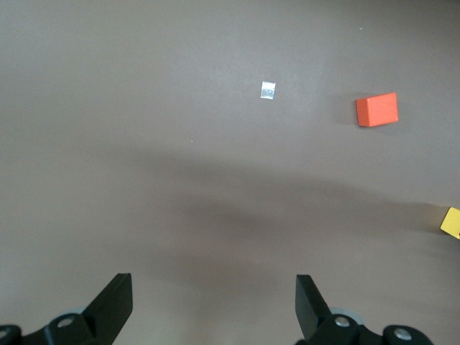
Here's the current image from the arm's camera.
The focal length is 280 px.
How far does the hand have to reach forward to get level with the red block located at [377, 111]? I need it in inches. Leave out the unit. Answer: 12.9
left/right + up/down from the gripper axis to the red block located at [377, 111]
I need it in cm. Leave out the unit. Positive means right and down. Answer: +26.0, -14.5
